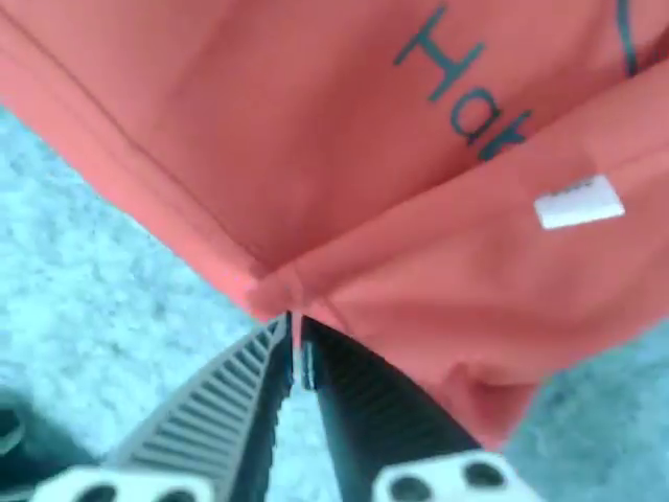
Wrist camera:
Operator: Say the depth of point (x=223, y=48). I need it in cm. Digits only.
Robot: 12.2
Operator: What's the camera depth reading for the white tag seen at (x=578, y=202), in cm? Digits only.
Robot: 13.1
Operator: How far away does point (x=251, y=276) sit from the point where this was shot, in cm? Digits only.
Robot: 15.2
Operator: is the camera less than 20 centimetres away from point (x=320, y=204)
(Y/N)
Robot: Y
Operator: Please tell me the depth of point (x=123, y=170) as seen from the camera. I need it in cm. Digits only.
Robot: 13.6
Operator: I want to know how far point (x=227, y=20) is from the camera. I need it in cm. Digits only.
Robot: 11.9
